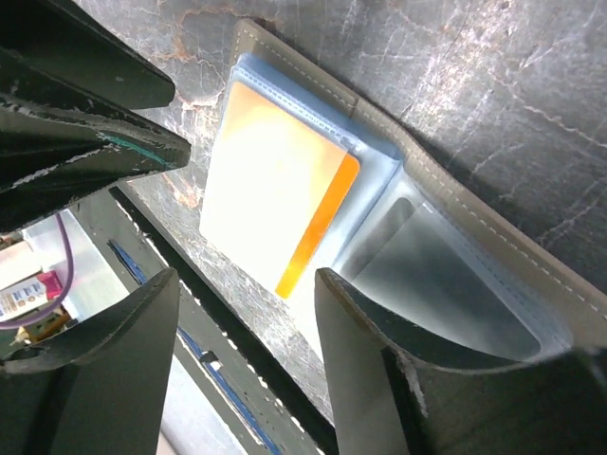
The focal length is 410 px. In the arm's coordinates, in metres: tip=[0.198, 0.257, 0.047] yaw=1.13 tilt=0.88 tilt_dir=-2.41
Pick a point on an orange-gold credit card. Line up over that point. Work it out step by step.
Orange-gold credit card: pixel (281, 174)
Going straight down, the gripper lands at: (296, 247)
Gap right in the picture: about -0.008 m
Gap up in the picture: about 0.031 m
Picture right, in the arm's axes = (cos(yaw), sin(yaw)) = (cos(1.13), sin(1.13)) = (0.427, 0.904)
Picture up, in the arm's axes = (-sin(yaw), cos(yaw)) = (-0.904, 0.427)
Move = gap right * picture right + gap up * picture up = -0.008 * (0.427, 0.904) + 0.031 * (-0.904, 0.427) = (-0.031, 0.006) m
Goal = tip + move = (0.198, 0.257) + (-0.031, 0.006) = (0.167, 0.263) m
Distance to move = sqrt((-0.031)^2 + 0.006^2) = 0.032 m
Already lined up (within 0.02 m)? 0.032 >= 0.02, so no
